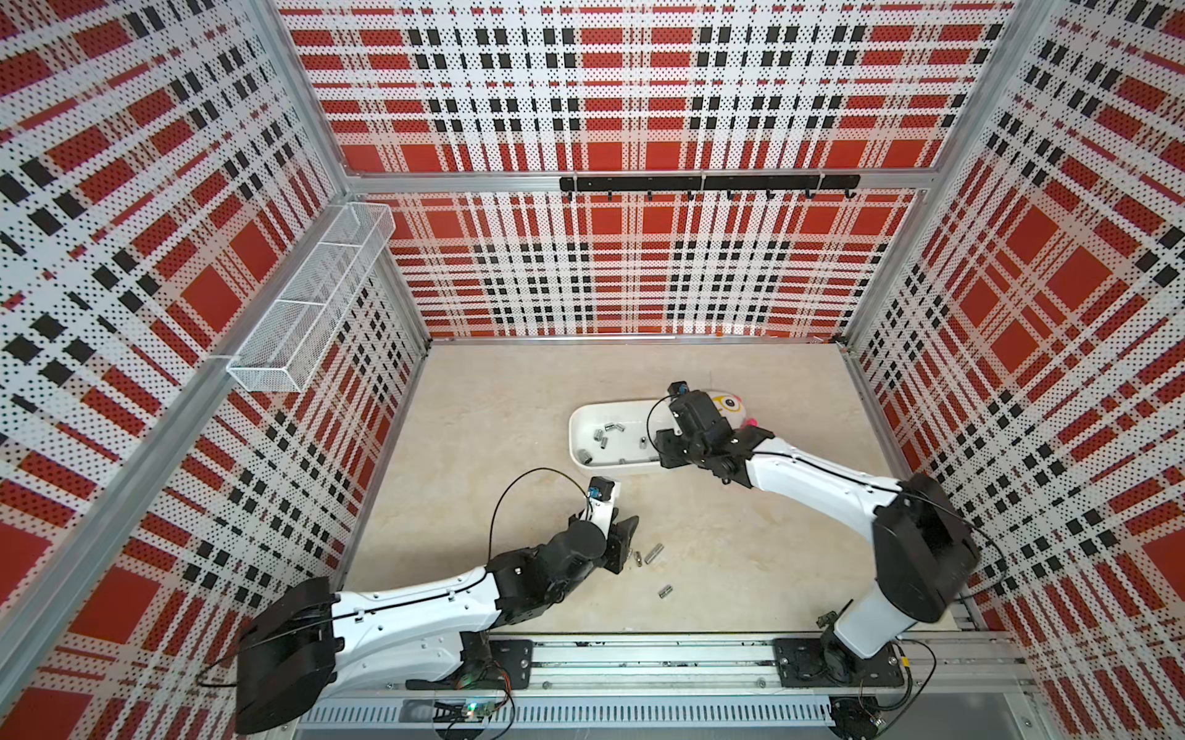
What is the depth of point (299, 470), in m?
0.798
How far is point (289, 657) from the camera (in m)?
0.421
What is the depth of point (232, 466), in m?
0.664
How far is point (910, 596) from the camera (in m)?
0.461
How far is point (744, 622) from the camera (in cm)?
80.5
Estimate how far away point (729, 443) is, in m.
0.647
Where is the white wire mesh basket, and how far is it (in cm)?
(282, 353), 69.5 cm
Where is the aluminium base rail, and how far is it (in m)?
(928, 688), 0.693 m
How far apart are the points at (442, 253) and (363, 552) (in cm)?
67.2
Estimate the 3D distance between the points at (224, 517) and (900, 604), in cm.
88.1
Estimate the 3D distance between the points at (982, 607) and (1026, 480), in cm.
27.5
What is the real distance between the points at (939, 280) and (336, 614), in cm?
115.6
